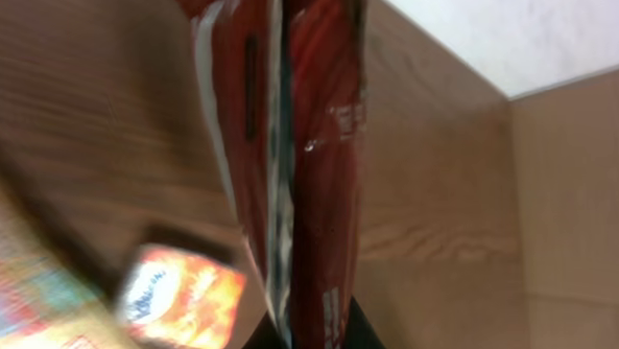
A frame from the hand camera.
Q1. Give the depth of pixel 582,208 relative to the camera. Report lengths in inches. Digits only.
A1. 23.3

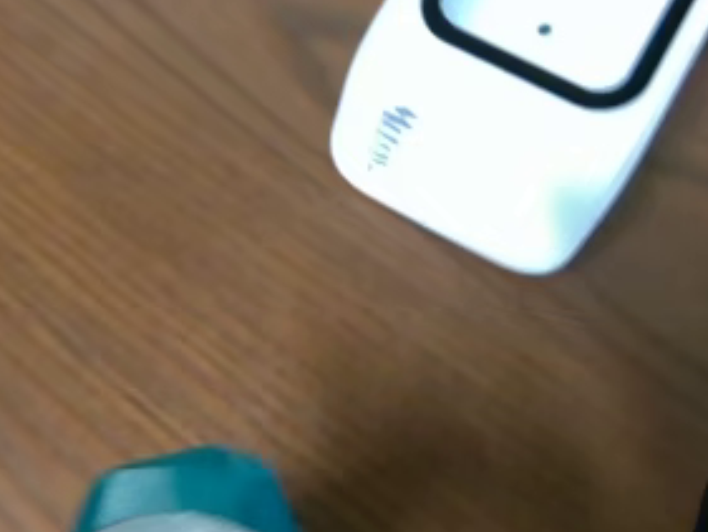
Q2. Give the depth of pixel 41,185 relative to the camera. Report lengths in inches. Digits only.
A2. 11.0

